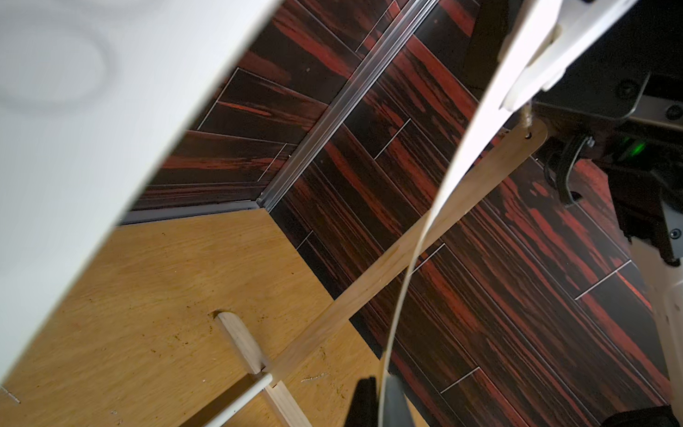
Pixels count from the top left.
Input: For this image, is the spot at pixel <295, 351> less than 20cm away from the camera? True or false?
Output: False
